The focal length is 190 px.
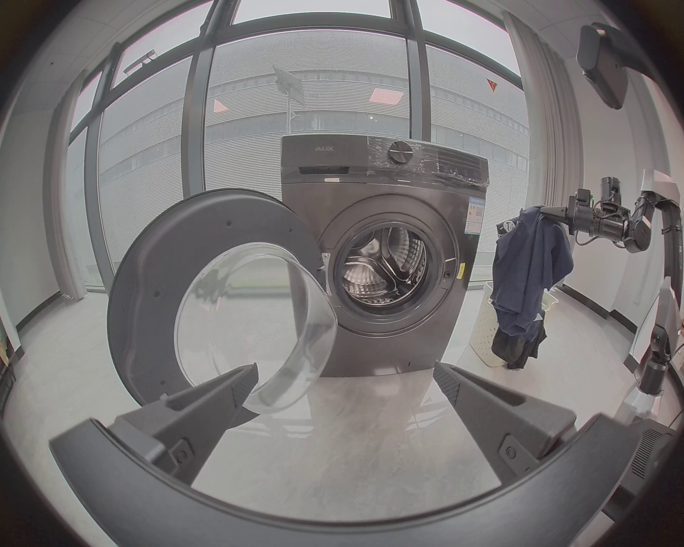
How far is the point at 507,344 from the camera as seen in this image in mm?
555

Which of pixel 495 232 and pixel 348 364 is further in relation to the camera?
pixel 495 232

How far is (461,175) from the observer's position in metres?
0.411

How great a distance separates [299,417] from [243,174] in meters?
1.337

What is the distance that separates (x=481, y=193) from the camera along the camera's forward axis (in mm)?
437

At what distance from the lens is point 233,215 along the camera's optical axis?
22.8 cm

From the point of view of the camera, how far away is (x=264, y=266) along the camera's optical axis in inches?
11.44

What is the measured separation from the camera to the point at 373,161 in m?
0.398

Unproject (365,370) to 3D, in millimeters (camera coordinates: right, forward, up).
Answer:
(93, 678, -387)

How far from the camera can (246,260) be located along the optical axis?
25.7cm

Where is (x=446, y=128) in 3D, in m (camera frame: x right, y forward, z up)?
(0.722, 0.965, 1.003)

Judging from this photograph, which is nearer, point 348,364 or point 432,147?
point 432,147

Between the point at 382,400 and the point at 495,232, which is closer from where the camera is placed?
the point at 382,400

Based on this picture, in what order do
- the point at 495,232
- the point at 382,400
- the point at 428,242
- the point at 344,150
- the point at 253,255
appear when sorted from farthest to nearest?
the point at 495,232
the point at 382,400
the point at 428,242
the point at 344,150
the point at 253,255

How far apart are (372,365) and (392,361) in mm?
78

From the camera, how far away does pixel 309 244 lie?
39.7 centimetres

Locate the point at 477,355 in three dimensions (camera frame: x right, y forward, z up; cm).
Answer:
(68.7, 76.1, -42.3)

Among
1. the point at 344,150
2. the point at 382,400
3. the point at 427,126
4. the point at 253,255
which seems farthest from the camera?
the point at 427,126

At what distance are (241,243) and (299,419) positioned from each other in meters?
0.610

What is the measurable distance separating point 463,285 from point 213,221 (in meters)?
0.679

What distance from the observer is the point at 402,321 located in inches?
23.39

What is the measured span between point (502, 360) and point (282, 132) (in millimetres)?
1748

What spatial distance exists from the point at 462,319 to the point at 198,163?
2.018 metres
